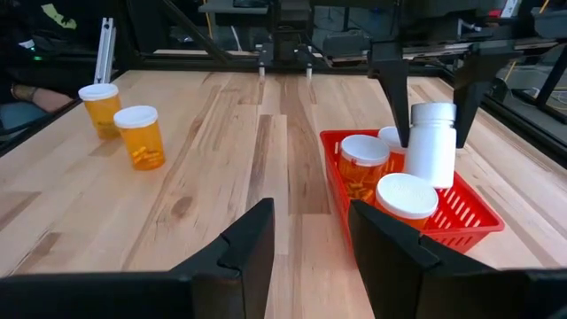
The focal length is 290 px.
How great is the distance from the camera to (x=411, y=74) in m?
0.67

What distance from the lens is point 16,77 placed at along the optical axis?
2.192ft

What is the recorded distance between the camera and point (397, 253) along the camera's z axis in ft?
0.23

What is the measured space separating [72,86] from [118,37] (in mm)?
186

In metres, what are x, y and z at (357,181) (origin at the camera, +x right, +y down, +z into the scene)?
(0.064, 0.019, 0.268)

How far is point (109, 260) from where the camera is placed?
24.0 centimetres

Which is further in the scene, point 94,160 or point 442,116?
point 94,160

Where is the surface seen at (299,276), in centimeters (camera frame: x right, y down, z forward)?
(0.9, 9.5, 23.4)

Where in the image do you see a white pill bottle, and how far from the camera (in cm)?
[433, 141], 22.9 cm

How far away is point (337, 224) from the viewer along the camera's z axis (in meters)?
0.28

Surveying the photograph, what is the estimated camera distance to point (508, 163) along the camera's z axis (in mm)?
380

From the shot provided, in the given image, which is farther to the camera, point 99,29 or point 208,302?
point 99,29

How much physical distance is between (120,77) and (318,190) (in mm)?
534

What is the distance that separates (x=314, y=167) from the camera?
1.186 feet

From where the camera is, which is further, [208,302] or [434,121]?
[434,121]

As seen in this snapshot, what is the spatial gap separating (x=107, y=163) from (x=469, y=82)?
395 mm

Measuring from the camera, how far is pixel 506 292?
0.128 ft

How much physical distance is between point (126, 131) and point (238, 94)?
10.53 inches
